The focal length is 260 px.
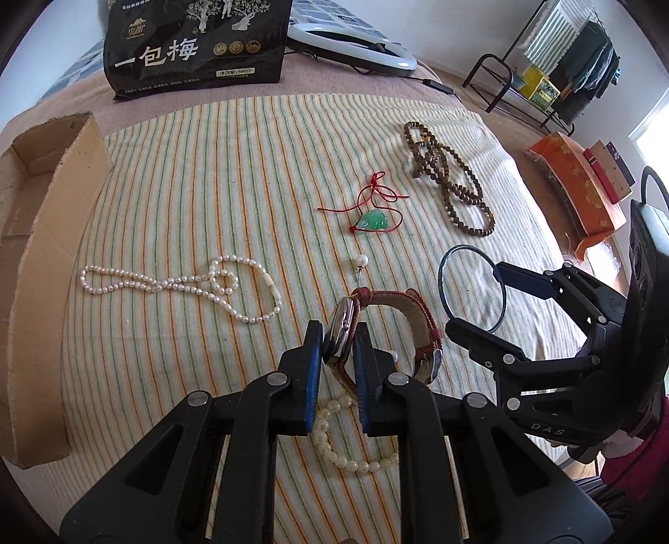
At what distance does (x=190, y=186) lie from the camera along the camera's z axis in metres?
0.167

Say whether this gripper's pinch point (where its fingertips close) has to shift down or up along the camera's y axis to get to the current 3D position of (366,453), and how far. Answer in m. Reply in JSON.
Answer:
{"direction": "down", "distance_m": 0.082}

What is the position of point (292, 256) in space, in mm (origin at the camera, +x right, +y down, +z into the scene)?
(-28, -5, 166)

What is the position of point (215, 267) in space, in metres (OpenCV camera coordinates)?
(-0.075, 0.002, 0.150)

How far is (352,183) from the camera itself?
0.672 ft

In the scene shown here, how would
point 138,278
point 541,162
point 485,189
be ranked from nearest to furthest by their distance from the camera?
point 138,278, point 485,189, point 541,162

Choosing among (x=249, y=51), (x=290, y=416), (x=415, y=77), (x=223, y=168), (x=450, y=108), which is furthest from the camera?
(x=415, y=77)

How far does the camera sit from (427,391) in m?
0.070

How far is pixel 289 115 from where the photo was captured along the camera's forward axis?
0.223m

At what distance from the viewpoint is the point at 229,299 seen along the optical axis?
14.5 cm

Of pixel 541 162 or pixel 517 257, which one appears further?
pixel 541 162

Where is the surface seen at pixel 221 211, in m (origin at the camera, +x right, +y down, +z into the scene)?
(-0.079, -0.037, 0.166)

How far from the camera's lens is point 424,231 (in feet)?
0.674

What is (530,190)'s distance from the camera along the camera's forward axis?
0.988m

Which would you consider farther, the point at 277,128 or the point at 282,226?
the point at 277,128

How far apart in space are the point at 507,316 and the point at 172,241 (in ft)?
0.911

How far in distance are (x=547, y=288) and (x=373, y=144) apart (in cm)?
20.2

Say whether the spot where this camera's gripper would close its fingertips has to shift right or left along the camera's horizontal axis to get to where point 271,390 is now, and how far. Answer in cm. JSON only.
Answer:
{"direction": "left", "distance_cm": 1.9}

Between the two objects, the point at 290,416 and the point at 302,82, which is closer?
the point at 290,416

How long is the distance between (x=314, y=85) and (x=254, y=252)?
0.817ft

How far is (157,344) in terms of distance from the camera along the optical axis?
4.74 inches

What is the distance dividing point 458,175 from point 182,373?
30.7 cm

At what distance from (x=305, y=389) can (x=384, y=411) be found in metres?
0.026

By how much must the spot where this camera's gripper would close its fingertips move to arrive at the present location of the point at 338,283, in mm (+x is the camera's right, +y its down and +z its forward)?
(3, -22, 37)

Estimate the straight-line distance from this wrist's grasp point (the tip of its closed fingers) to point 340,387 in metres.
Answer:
0.040

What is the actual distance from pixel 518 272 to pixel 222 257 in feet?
0.702

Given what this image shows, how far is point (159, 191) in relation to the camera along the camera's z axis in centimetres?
15.8
